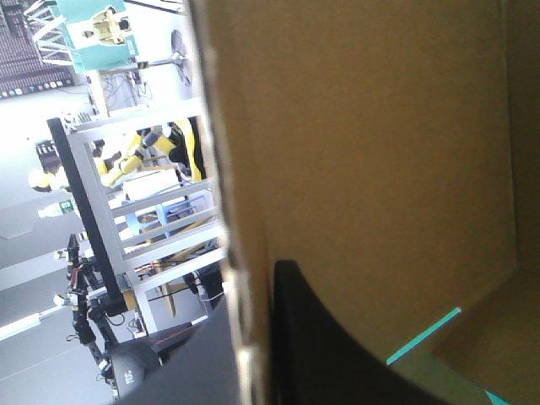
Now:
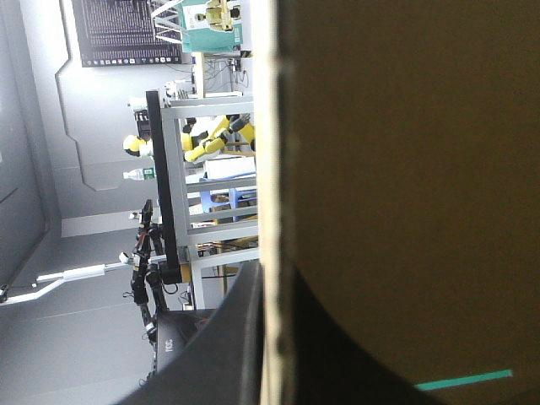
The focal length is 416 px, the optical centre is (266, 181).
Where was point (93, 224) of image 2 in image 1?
[11, 276]
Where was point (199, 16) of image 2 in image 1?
[86, 33]
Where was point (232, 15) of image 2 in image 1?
[121, 27]
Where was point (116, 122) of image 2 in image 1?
[14, 161]
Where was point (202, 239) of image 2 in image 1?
[140, 261]
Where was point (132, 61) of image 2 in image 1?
[18, 91]
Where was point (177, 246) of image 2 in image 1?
[115, 275]
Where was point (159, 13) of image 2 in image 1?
[42, 36]
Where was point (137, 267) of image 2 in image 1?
[76, 306]
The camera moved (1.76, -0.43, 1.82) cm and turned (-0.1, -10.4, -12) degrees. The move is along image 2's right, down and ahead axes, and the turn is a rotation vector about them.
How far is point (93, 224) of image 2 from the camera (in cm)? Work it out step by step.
Match in image 1: (11, 276)
Lens distortion: small
With the camera's turn undone = (11, 276) rotated by (0.1, 10.4, 12) degrees = (93, 224)
Parallax in x = 93 - 93 = 0 px, too small to triangulate
Depth ~ 535.1 cm
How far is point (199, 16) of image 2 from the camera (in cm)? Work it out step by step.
Match in image 1: (86, 33)
Lens distortion: small
With the camera's turn undone = (86, 33) rotated by (0.1, 10.4, 12) degrees = (202, 15)
Parallax in x = 202 - 199 = 3 px, too small to triangulate
Depth ~ 233.6 cm
